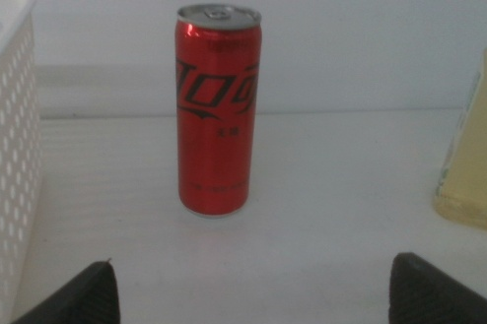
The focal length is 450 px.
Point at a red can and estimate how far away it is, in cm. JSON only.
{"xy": [218, 109], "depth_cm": 28.7}
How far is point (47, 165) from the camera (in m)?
0.405
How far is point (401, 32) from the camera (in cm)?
50.8
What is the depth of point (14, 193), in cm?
26.8
